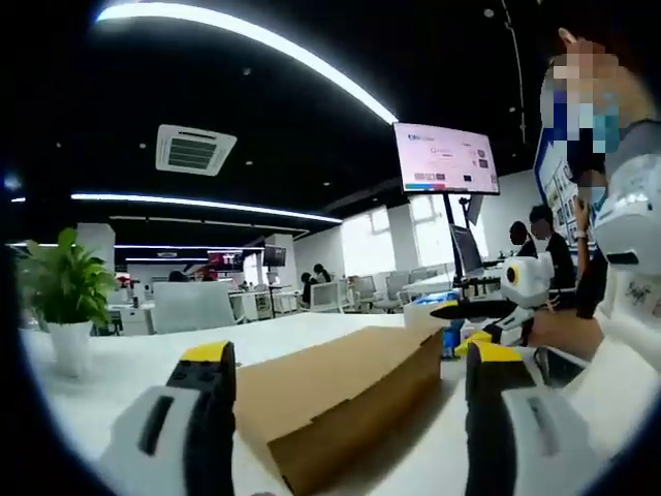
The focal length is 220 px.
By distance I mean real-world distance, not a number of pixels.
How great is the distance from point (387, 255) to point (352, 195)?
5.804 ft

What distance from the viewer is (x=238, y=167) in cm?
279.6

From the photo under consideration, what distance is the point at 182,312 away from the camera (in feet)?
2.757

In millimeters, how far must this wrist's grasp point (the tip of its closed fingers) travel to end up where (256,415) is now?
106

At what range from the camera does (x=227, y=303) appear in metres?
1.047

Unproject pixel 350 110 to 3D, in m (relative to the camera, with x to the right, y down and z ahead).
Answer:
(0.046, -1.623, 2.129)

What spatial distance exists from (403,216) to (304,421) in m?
5.427

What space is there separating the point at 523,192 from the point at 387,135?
10.963ft

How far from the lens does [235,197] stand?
3724 mm

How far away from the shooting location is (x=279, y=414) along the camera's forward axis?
0.128m

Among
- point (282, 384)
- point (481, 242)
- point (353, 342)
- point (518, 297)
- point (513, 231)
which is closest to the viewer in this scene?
point (282, 384)

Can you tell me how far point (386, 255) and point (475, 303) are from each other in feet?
17.138

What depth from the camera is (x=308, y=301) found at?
3.109 m

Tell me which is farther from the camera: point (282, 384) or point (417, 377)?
point (417, 377)

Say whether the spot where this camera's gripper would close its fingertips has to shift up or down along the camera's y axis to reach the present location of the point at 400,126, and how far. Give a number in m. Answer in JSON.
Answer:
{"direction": "up", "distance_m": 0.632}

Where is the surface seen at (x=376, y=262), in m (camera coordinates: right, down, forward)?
(0.770, 0.311, 5.579)

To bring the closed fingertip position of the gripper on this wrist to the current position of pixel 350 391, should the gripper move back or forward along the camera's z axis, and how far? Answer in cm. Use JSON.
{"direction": "forward", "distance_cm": 4.1}

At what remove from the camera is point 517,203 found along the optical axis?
350.9 centimetres

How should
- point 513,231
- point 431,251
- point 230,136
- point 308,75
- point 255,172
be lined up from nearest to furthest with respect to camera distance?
1. point 308,75
2. point 230,136
3. point 513,231
4. point 255,172
5. point 431,251

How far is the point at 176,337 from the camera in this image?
0.642 meters

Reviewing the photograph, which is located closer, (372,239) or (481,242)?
(481,242)

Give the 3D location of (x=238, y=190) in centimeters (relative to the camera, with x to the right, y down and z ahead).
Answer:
(-196.6, -109.0, 347.6)

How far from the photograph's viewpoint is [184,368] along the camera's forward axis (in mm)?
62

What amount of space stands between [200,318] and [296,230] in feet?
16.688

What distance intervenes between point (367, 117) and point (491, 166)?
1870mm

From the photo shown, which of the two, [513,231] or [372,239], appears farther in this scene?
[372,239]

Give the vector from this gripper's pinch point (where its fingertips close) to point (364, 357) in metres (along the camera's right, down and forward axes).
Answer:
(0.024, 0.082, 0.123)
